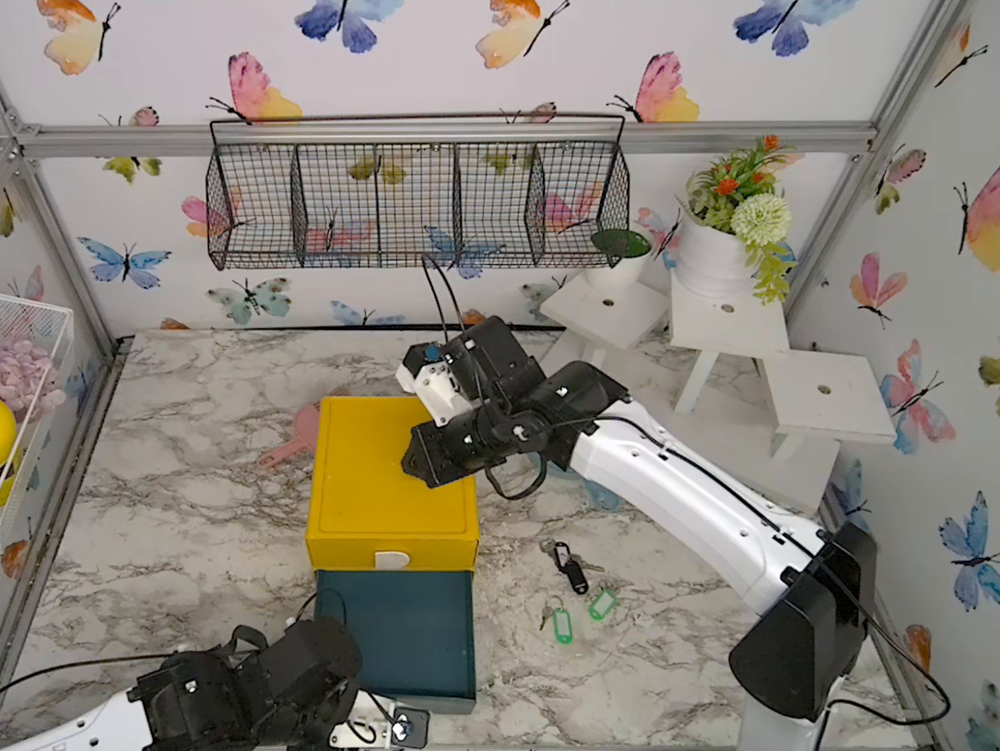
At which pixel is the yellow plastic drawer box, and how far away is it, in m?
(374, 513), 0.763 m
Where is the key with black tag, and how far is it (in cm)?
(575, 569), 95.9 cm
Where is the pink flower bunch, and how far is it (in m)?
(21, 374), 0.704 m
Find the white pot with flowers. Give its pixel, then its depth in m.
(735, 239), 0.866 m
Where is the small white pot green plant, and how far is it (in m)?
(619, 252), 1.036 m
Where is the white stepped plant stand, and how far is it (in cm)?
(705, 327), 94.0 cm
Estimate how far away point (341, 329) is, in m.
1.263
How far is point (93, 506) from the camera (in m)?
1.030
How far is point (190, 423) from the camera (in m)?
1.129
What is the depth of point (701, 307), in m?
0.961
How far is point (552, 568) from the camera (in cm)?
96.5
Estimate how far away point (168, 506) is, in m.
1.029
